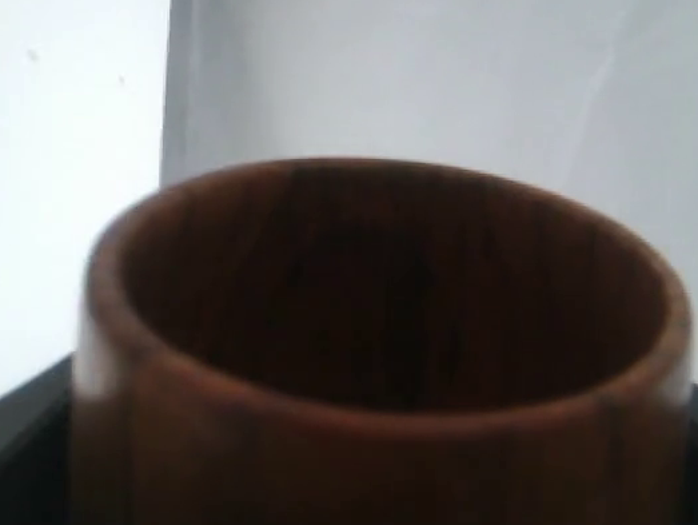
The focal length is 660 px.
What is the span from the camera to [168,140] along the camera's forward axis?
17.15 inches

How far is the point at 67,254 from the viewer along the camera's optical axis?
335 millimetres

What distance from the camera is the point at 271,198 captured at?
0.113 meters

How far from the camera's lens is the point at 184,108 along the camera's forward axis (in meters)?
0.434

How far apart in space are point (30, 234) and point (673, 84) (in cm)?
30.5

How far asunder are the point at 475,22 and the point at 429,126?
0.197 ft

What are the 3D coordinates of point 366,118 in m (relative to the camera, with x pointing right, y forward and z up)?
(0.010, 0.380, 0.084)

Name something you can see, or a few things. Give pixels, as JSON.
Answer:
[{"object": "wooden cup", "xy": [377, 366]}]

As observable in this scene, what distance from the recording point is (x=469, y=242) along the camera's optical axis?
0.120 metres

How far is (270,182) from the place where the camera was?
0.112 metres

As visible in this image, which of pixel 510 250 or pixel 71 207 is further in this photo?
pixel 71 207

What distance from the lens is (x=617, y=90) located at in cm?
31.1

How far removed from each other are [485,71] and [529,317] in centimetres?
25.0

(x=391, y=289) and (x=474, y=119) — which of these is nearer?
(x=391, y=289)

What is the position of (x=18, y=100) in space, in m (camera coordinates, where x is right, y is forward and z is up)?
(-0.140, 0.277, 0.068)

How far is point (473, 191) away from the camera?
11.8 cm

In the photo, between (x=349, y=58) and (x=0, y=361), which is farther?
(x=349, y=58)

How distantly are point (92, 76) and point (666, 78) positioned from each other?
26.9cm
